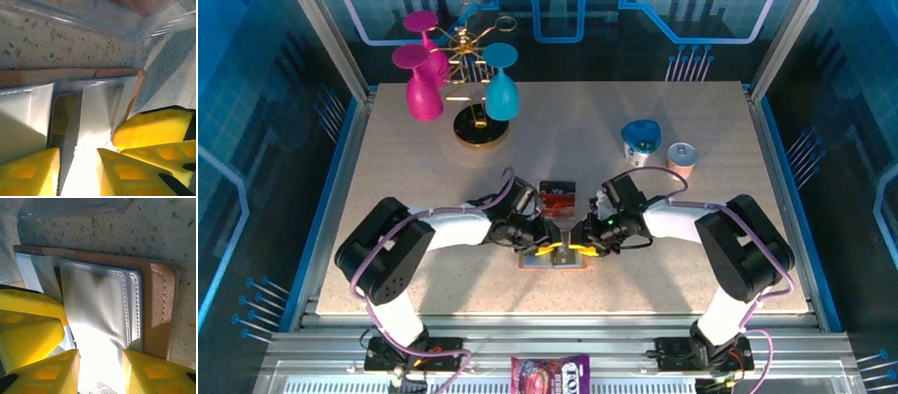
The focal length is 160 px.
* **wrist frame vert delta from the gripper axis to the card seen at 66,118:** up by 0.022 m
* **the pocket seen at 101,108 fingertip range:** 0.034 m
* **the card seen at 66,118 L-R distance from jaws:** left by 0.006 m
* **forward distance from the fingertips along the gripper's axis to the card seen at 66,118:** 0.006 m
